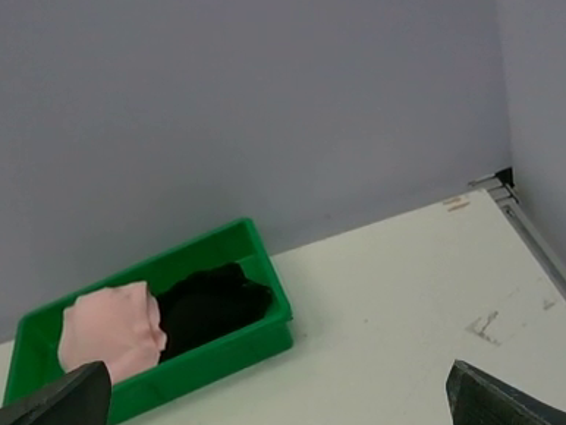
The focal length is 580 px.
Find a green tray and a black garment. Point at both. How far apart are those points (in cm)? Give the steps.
Green tray: pixel (235, 242), depth ≈ 84.6 cm
Black garment: pixel (213, 302), depth ≈ 73.6 cm
Difference in the image plane ≈ 8.8 cm
Depth difference = 84.6 − 73.6 = 11.0 cm
Total distance = √(difference in the image plane² + depth difference²) = √(8.8² + 11.0²) = 14.1 cm
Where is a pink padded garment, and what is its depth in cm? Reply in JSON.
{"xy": [112, 323], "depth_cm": 75.5}
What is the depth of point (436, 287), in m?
0.686
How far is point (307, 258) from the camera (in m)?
0.815
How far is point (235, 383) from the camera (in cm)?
67.8
